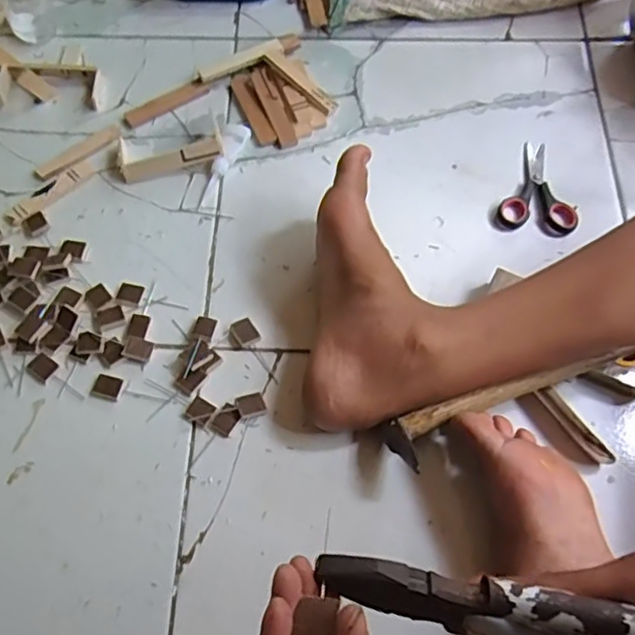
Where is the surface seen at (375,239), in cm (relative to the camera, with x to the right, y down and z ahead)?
(4.7, -6.3, 53.3)

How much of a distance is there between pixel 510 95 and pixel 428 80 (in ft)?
0.29

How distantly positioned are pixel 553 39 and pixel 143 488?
658 mm

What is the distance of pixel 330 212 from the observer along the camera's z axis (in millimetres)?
543

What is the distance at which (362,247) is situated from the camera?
52.8 cm

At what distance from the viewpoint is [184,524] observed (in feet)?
1.61

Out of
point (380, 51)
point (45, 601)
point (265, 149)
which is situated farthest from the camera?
point (380, 51)

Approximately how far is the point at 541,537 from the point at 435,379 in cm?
13.3

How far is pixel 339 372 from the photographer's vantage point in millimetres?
500

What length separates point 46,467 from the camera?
0.51 meters

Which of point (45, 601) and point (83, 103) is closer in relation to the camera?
point (45, 601)

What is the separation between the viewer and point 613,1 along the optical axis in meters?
0.79

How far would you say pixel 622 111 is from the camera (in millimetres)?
710

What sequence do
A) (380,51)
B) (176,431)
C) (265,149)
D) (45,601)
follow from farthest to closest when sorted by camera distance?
(380,51) → (265,149) → (176,431) → (45,601)

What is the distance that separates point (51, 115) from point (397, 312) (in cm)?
45.2

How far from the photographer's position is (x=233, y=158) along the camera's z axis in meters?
0.66

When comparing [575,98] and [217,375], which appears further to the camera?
[575,98]

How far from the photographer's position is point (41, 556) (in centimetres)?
46.9

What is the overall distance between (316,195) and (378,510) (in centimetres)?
31.5

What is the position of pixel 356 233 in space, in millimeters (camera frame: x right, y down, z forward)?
(31, -68, 530)

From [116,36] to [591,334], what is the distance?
0.61 metres

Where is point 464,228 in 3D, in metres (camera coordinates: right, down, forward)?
(0.142, -0.085, 0.635)

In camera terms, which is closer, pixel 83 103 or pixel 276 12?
pixel 83 103
